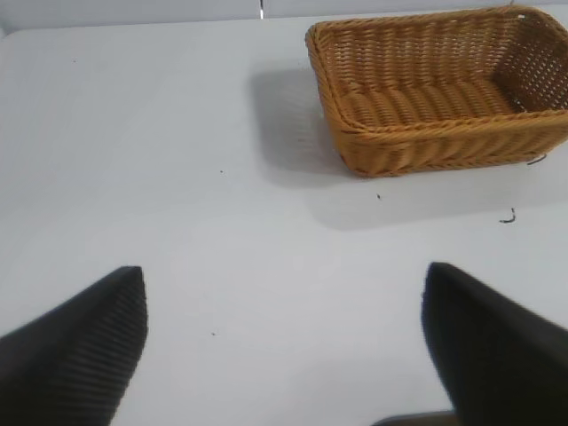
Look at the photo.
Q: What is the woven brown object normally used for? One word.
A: Storage
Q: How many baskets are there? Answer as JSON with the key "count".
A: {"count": 1}
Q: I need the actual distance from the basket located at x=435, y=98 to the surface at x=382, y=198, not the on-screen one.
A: Around 15.1 centimeters
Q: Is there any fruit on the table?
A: No, there's no fruit.
